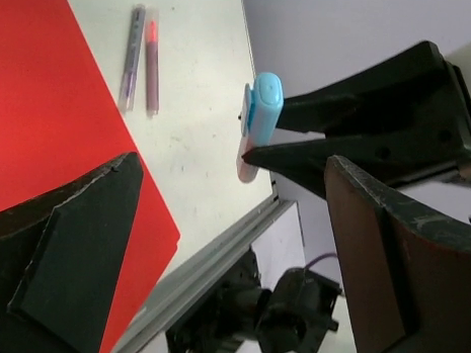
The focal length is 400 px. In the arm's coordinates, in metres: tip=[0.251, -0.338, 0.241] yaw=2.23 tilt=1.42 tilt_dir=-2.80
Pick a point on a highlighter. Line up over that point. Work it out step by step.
Highlighter: at (261, 109)
Where the gripper would land: left of the picture
Gap right in the picture ≈ 0.045 m
Gap up in the picture ≈ 0.037 m
Picture right, in the arm's axes = (cos(yaw), sin(yaw)) = (cos(2.23), sin(2.23)) = (-0.612, 0.790)
Picture up, in the arm's axes = (-sin(yaw), cos(yaw)) = (-0.790, -0.612)
Move = gap right × picture right + gap up × picture up = 0.045 × (-0.612, 0.790) + 0.037 × (-0.790, -0.612) = (-0.057, 0.013) m
New position = tip + move = (0.251, -0.338) + (-0.057, 0.013) = (0.194, -0.325) m
Distance to move = √((-0.057)² + 0.013²) = 0.058 m
Lined up before the move (within 0.02 m)? 0.058 ≥ 0.02, so no
